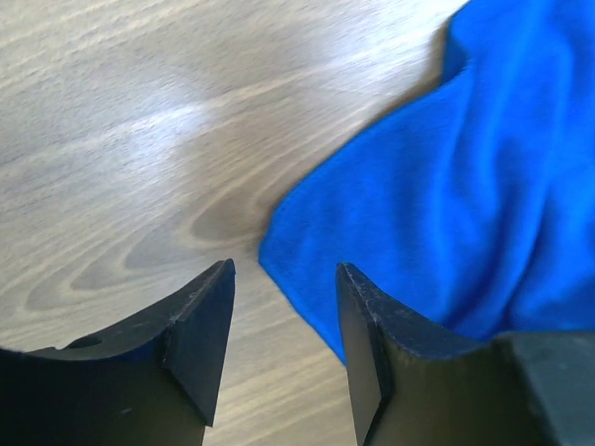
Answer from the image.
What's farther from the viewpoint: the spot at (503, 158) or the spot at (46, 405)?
spot at (503, 158)
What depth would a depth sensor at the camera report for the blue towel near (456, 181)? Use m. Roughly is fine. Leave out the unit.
0.20
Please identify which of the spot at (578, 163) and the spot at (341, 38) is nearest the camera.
spot at (341, 38)
